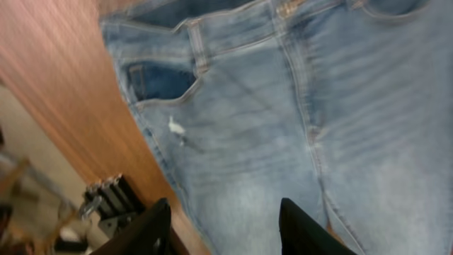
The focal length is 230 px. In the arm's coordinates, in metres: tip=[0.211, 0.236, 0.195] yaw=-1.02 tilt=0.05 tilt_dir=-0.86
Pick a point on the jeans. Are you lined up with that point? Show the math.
Jeans: pixel (287, 94)
Where the gripper would land: (219, 81)
Gap right in the image: about 0.088 m
Gap up in the image: about -0.017 m
Image right, in the arm's axes = (cos(yaw), sin(yaw)) = (cos(-1.02), sin(-1.02)) = (0.523, -0.852)
Image up, in the arm's axes = (-sin(yaw), cos(yaw)) = (0.852, 0.523)
Move = gap right * image right + gap up * image up = 0.088 * (0.523, -0.852) + (-0.017) * (0.852, 0.523) = (0.032, -0.084) m
Goal = tip + move = (0.211, 0.236) + (0.032, -0.084) = (0.243, 0.152) m
Distance to move = sqrt(0.032^2 + (-0.084)^2) = 0.090 m
Lined up (within 0.02 m)? 0.090 >= 0.02, so no
